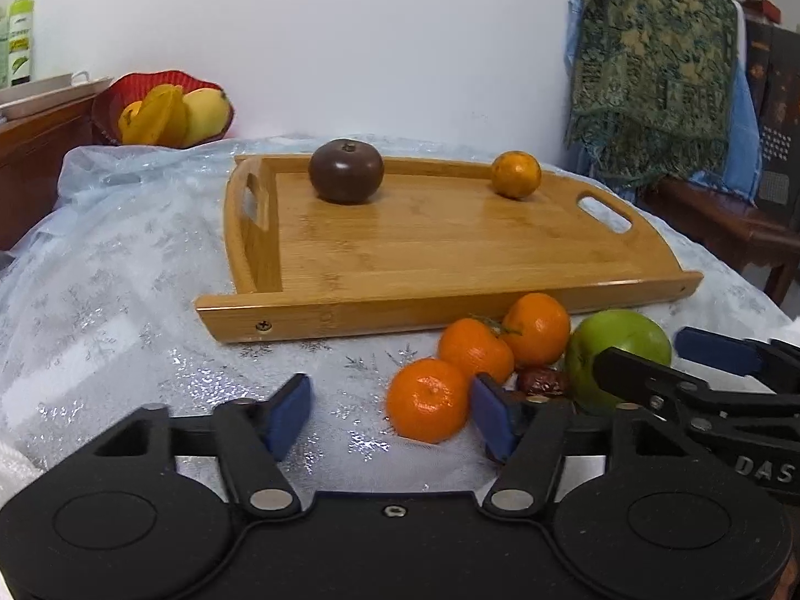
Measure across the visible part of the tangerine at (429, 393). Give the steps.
Actual size ≈ 3.5 cm
Edge pixels: (420, 440), (436, 359)
Size in the image = √((436 - 420)² + (440 - 359)²) = 83 px
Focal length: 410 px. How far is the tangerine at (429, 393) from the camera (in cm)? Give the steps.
Distance from the camera = focal length · actual size / size in the image = 410 · 3.5 / 83 = 17.3 cm
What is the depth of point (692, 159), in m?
0.786
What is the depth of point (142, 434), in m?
0.081
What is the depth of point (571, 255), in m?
0.316
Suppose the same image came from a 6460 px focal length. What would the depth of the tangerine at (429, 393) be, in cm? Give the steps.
Distance from the camera = focal length · actual size / size in the image = 6460 · 3.5 / 83 = 272.4 cm
